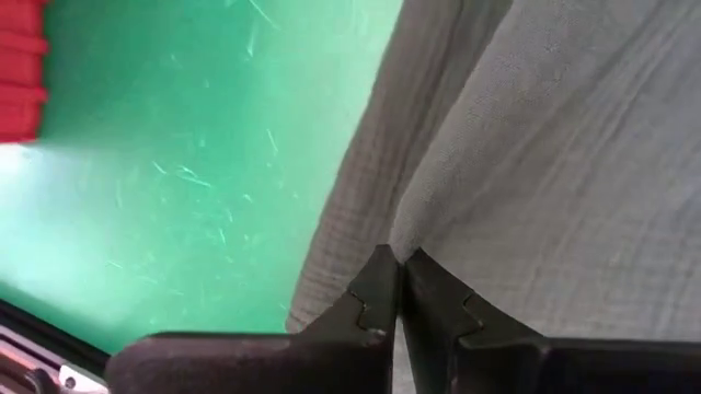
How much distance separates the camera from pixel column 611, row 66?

14.0 centimeters.

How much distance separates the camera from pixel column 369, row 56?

18.2 centimeters.

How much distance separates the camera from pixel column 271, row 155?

20.6 centimeters.

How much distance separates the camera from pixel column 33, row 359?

27.4 centimeters.

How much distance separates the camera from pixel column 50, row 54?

23.9 centimeters.

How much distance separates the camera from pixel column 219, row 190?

21.9 centimeters.

